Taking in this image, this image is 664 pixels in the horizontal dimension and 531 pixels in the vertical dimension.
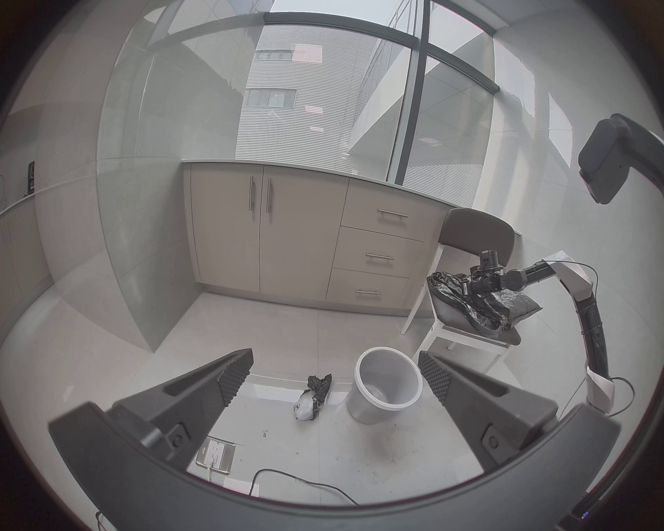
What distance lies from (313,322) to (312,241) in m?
0.47

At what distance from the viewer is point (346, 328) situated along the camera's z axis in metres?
1.01

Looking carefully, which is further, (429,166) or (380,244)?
(429,166)

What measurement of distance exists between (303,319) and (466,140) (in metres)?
1.83

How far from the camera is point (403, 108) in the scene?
0.95 meters

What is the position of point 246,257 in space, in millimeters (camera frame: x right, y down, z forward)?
(-438, -48, 864)

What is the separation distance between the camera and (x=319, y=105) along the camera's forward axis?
0.96 meters

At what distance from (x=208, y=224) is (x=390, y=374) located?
1.06m

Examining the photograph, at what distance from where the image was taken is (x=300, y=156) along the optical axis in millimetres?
1119

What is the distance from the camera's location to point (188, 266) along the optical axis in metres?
0.83

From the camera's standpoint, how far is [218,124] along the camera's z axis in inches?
30.11

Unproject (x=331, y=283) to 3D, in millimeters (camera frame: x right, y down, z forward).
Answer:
(0, 96, 965)

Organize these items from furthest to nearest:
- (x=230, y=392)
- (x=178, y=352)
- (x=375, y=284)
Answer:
1. (x=375, y=284)
2. (x=178, y=352)
3. (x=230, y=392)

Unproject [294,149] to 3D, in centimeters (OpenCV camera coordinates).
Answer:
(-25.7, -80.8, 109.4)

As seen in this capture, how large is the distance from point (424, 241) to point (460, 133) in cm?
107.2

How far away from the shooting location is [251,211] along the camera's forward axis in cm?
75.9

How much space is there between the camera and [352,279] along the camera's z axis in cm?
95.5

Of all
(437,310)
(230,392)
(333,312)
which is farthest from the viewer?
(333,312)

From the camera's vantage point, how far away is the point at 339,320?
1.05 meters

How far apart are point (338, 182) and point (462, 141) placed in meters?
1.25

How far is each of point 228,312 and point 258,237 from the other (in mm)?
480

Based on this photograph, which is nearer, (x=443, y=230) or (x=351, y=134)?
(x=443, y=230)

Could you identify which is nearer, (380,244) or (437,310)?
(437,310)
